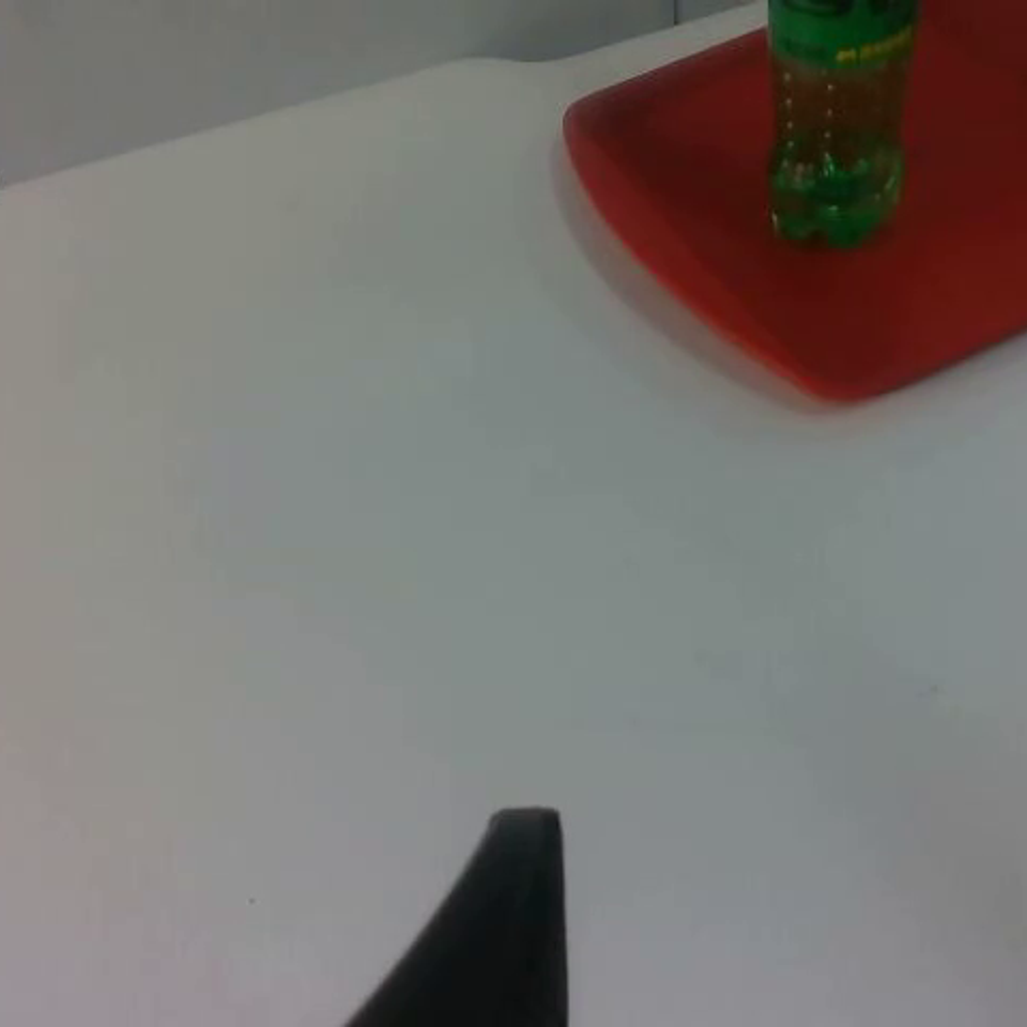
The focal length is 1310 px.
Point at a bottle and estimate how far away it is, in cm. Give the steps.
Position in the image: (837, 52)
Endpoints: (778, 121), (900, 123)
Size in pixels = √((900 − 778)² + (123 − 121)²) = 122 px
True size ≈ 5.3 cm
Distance from the camera = focal length × true size ÷ size in pixels = 1310 × 5.3 ÷ 122 = 56.9 cm
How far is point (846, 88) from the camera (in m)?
0.544
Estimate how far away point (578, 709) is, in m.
0.466
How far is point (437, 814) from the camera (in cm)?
44.5
